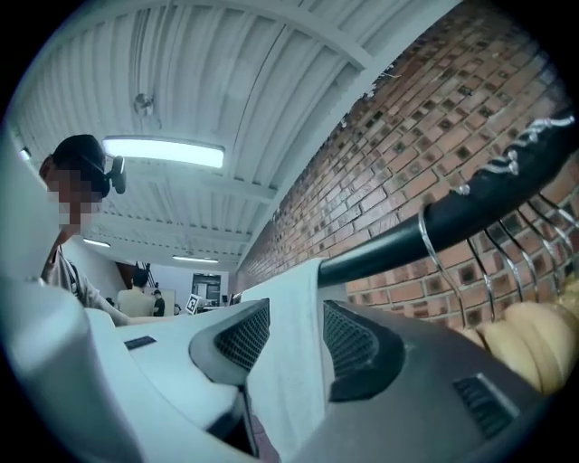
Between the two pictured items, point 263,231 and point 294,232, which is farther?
point 263,231

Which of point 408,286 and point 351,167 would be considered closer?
point 408,286

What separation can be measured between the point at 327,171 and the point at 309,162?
10.88 inches

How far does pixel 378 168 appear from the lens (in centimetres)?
48.3

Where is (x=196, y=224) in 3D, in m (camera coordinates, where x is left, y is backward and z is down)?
(1.951, -2.463, -0.183)

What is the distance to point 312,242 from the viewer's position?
2.752ft

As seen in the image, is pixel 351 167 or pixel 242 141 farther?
pixel 242 141

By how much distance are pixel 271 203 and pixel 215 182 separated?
749mm

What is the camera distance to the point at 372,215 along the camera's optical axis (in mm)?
500

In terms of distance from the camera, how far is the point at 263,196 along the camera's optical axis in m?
1.742

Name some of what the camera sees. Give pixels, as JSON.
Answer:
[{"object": "cloth", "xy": [289, 362]}, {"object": "rail", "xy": [479, 203]}]

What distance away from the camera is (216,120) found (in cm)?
94.6

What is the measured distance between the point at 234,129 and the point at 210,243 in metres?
3.006

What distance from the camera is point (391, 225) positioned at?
42.5 cm

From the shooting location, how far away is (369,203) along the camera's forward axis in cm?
51.6

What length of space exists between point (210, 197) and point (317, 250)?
185.9cm

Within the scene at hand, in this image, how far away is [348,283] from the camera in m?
0.553

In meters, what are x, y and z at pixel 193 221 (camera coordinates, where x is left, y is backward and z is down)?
(1.947, -2.342, -0.247)
